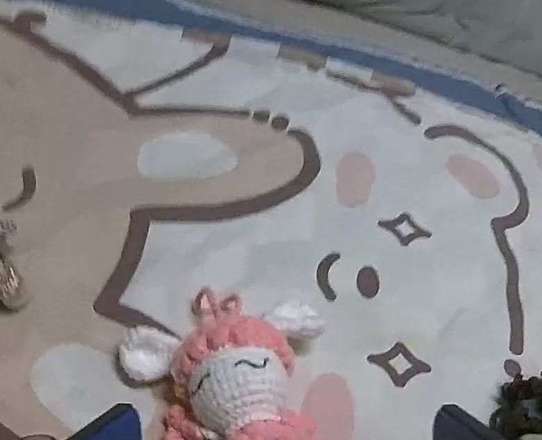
Roughly how far is the spot at pixel (220, 360) from the spot at pixel (505, 103) in the actual scene?
=> about 442 mm
Depth estimate for the spot at pixel (188, 245), please.
=> about 302 mm
Depth to the spot at pixel (337, 184), please.
=> about 354 mm
Can you tell if the spot at pixel (505, 103) is more than 700 mm away from the camera? Reply YES or NO.
=> NO
How far is it from the spot at pixel (72, 233) over to the spot at pixel (524, 362)?
=> about 292 mm
How much extra distance from the camera does the spot at pixel (47, 332) have compared with the spot at pixel (220, 360)?
=> about 35 mm
How far off is the spot at pixel (524, 362) from whoever took this picture?
=> about 296 mm
